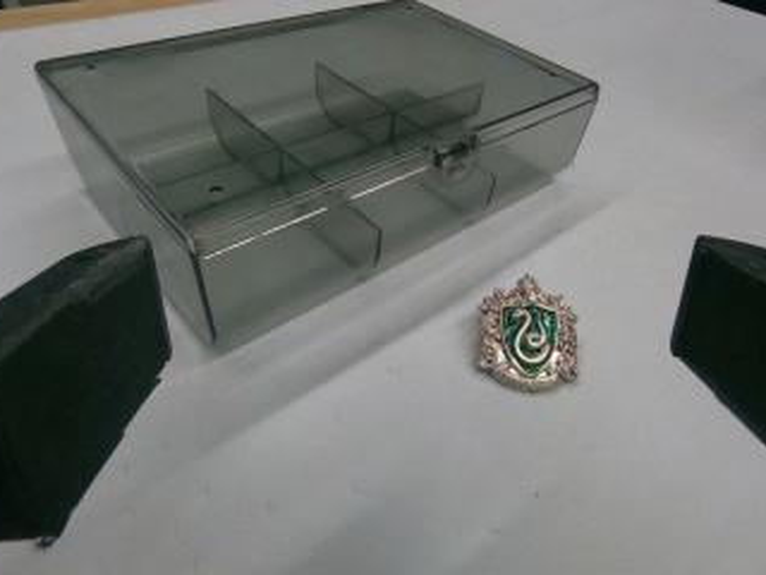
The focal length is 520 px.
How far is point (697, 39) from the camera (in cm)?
45.3
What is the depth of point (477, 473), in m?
0.14
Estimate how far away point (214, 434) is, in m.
0.14
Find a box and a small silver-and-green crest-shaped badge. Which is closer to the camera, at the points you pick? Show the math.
Box: pixel (350, 137), depth ≈ 25.9 cm
Small silver-and-green crest-shaped badge: pixel (527, 319), depth ≈ 17.4 cm
Compare the depths: 17.4 < 25.9
Closer: small silver-and-green crest-shaped badge
